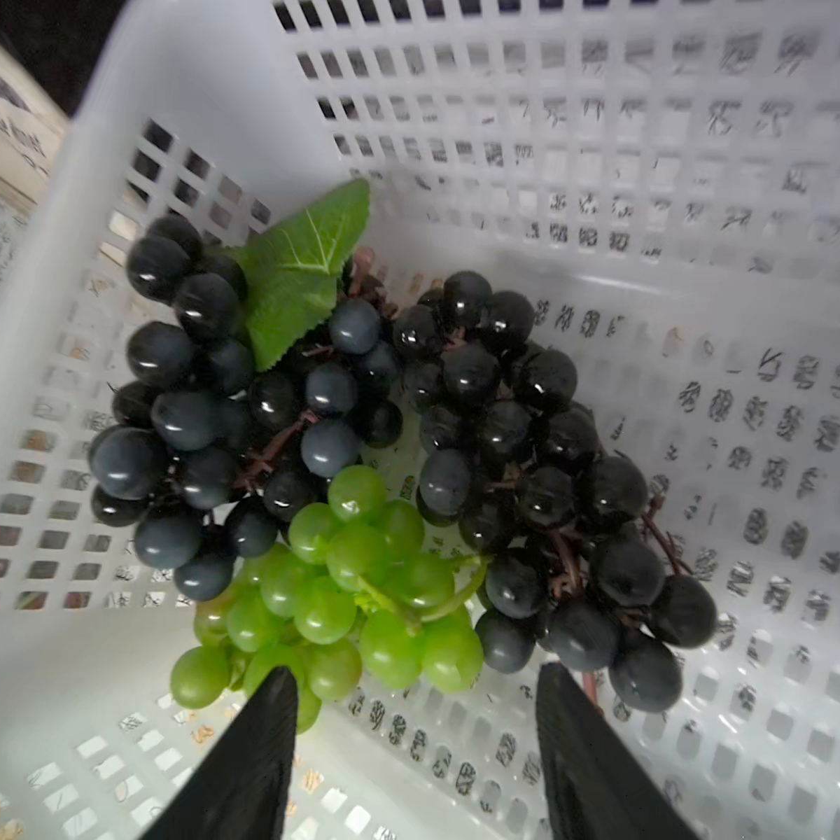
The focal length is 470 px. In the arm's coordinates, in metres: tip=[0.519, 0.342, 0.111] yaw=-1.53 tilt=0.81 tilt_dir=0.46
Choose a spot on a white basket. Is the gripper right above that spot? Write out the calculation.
White basket: at (793, 334)
Where the gripper would land: (466, 657)
Offset right in the image ≈ 0.099 m
Offset up in the image ≈ 0.089 m
Image right, in the arm's axes = (cos(yaw), sin(yaw)) = (cos(-1.53), sin(-1.53)) = (0.041, -0.999)
Image up, in the arm's axes = (-sin(yaw), cos(yaw)) = (0.999, 0.041)
Move = offset right × image right + offset up × image up = 0.099 × (0.041, -0.999) + 0.089 × (0.999, 0.041) = (0.093, -0.095) m
New position = tip + move = (0.519, 0.342) + (0.093, -0.095) = (0.612, 0.247) m
Length of the move = √(0.093² + (-0.095)²) = 0.133 m
Lined up (within 0.02 m)? 0.133 ≥ 0.02, so no
